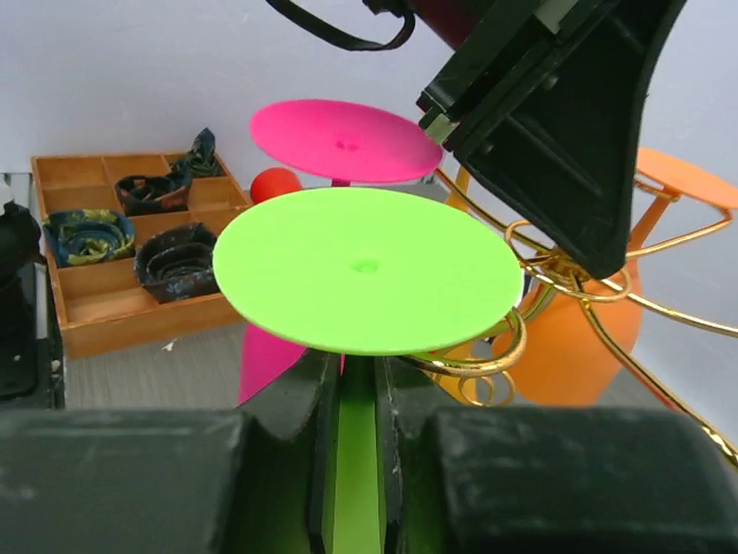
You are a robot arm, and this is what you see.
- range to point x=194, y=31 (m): 0.640
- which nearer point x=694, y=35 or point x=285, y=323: point x=285, y=323
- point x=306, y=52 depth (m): 0.731
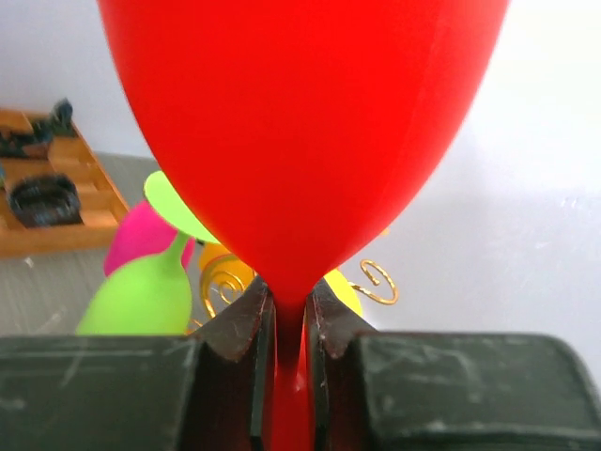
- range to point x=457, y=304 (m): 0.746
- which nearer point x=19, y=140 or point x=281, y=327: point x=281, y=327
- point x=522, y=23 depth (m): 0.662
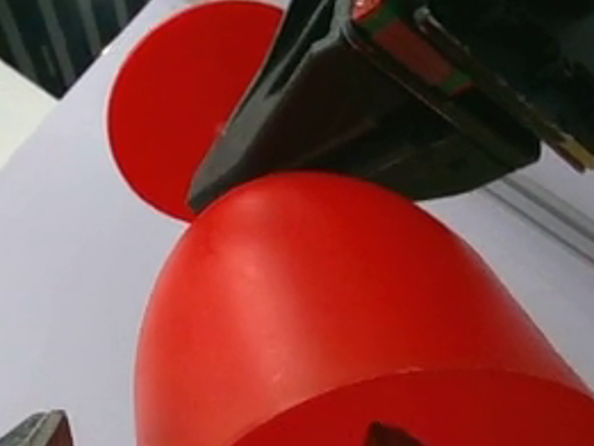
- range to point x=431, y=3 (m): 0.177
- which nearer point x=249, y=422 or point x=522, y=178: point x=249, y=422
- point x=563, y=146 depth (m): 0.204
